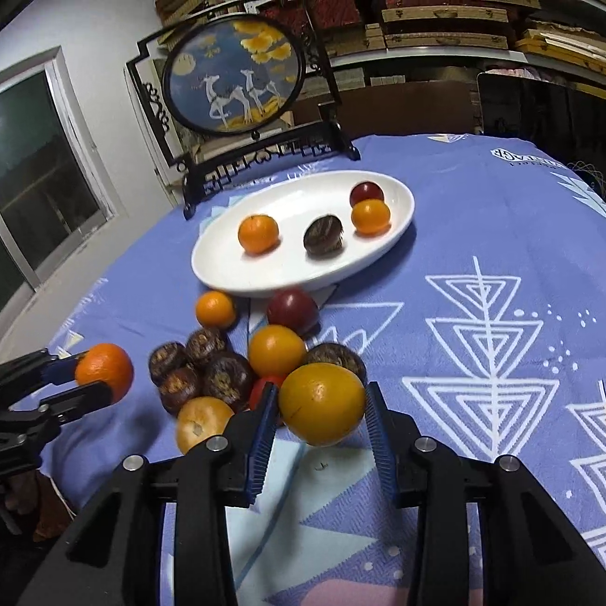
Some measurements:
Estimate the camera's range to the yellow-orange fruit. Answer in mm. Answer in JSON. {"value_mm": 108}
Would the yellow-orange fruit go between two walls 60 millimeters apart? Answer in JSON. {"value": true}
Along the viewing direction, how far away is the tablecloth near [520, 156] (mm)? Answer in JSON. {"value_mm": 387}
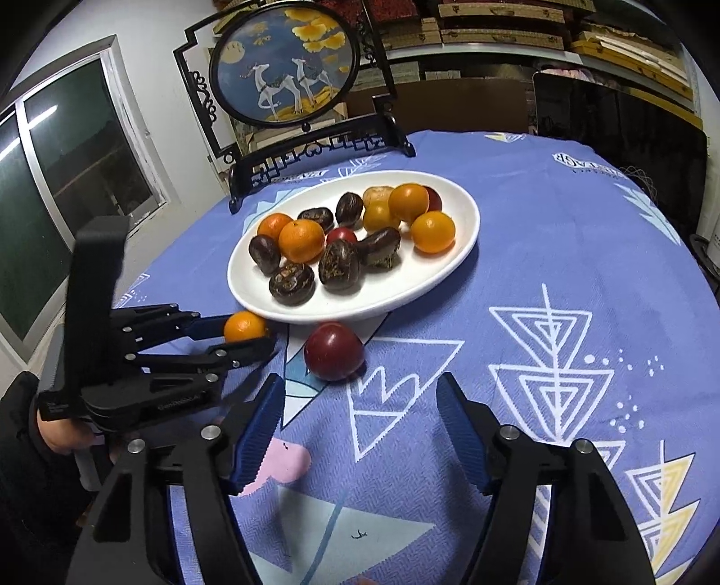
Estimate the camera's range to the red fruit. Answer in mm. Answer in JSON. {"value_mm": 164}
Would the red fruit go between two walls 50 millimeters apart? Answer in JSON. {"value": true}
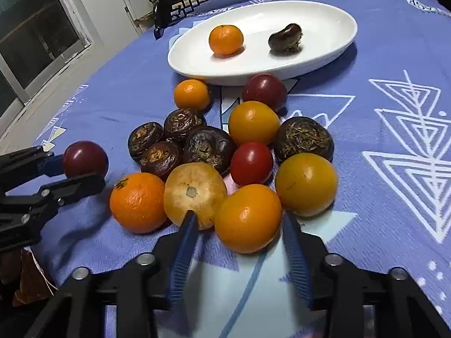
Estimate the camera's range to the glossy orange-yellow tomato. Answer in mm. Answer in JSON. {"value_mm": 115}
Would the glossy orange-yellow tomato go between two walls 70 millimeters apart? Answer in JSON. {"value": true}
